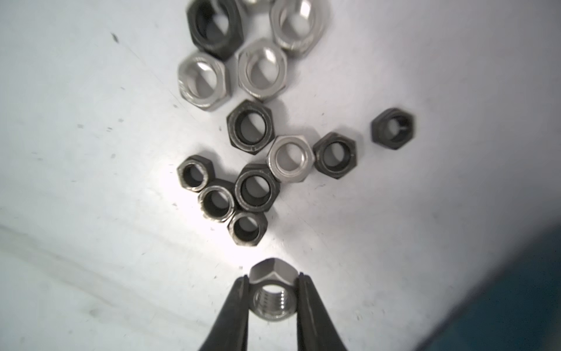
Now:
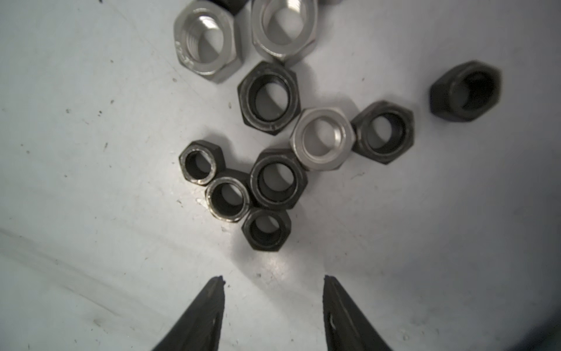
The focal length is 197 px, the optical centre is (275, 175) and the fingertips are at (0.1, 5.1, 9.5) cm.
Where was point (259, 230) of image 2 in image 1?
[241, 229]
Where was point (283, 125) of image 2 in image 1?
[261, 148]
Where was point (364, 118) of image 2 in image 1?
[321, 144]
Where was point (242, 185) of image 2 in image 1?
[229, 192]
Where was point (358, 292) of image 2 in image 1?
[322, 280]
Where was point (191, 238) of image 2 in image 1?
[184, 235]
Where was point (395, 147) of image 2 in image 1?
[343, 166]
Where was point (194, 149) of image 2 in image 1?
[190, 163]
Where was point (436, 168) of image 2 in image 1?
[377, 182]
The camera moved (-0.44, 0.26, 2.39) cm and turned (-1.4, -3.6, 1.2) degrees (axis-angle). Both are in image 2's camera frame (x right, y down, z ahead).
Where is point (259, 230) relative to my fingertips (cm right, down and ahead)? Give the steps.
In image 1: (241, 229)
Lens distortion: small
With the camera's turn undone = (241, 229) rotated by (1.4, 3.6, -1.2) degrees = (255, 224)
Parallax in y = 224 - 230 = -6 px, too small to triangulate
Depth by eye ~ 9.7 cm
Right of the camera ~ -0.8 cm
Down from the camera ~ 2.5 cm
From the fingertips = (right, down, depth) - fingertips = (-0.8, 2.5, 9.7) - (0.1, 5.1, 9.5) = (-0.9, -2.6, 0.2) cm
Would closing now pinch that exact spot? no
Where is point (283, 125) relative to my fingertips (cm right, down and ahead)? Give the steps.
In image 1: (261, 148)
Lens distortion: small
With the camera's turn undone = (261, 148) rotated by (1.4, 3.6, -1.2) degrees = (273, 143)
Parallax in y = 143 - 125 = 18 px
Pixels from centre = 143 - 175 = -32 px
Depth = (focal length * move down - pixels from centre * move ahead) / parallax = (197 * 0.26 - (-32) * 2.39) / 18 = (51.22 - (-76.48)) / 18 = 127.7 / 18 = 7.1 cm
Right of the camera = (x - centre x) * depth / focal length = (283 - 275) * 7.1 / 197 = 0.3 cm
Down from the camera = (y - centre y) * depth / focal length = (125 - 175) * 7.1 / 197 = -1.8 cm
From the fingertips = (right, down, depth) - fingertips = (0.3, -1.8, 7.1) - (0.1, 5.1, 9.5) = (0.2, -6.9, -2.4) cm
Would closing now pinch that exact spot? no
